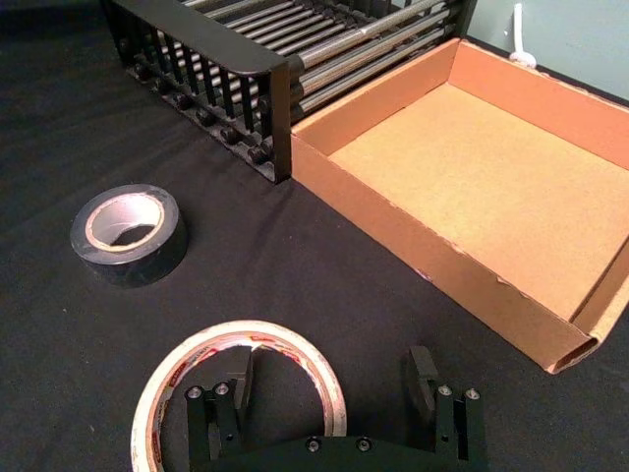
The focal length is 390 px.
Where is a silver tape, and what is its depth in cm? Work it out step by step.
Position in the image: (150, 264)
Edge pixels: (83, 260), (180, 211)
Size in pixels = sqrt((180 - 83)^2 + (260 - 211)^2) = 109 px
Real size ≈ 5.6 cm
Depth = focal length * real size / size in pixels = 390 * 5.6 / 109 = 20.0 cm
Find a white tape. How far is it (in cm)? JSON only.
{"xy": [257, 333], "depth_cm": 19.7}
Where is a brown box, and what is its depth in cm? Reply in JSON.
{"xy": [432, 270], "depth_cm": 21.7}
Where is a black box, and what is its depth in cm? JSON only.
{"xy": [207, 51], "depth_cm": 21.3}
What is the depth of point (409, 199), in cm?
26.5
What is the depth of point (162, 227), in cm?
21.6
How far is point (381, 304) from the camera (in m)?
0.21
